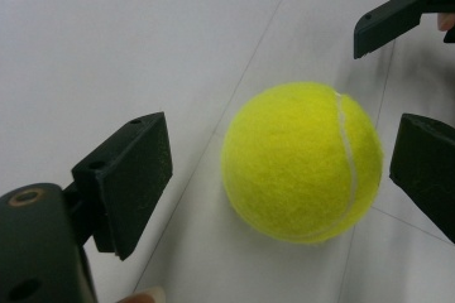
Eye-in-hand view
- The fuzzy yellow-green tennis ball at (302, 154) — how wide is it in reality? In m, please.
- I'd say 0.058 m.
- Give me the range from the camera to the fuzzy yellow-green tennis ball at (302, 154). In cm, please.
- Looks like 8.7 cm.
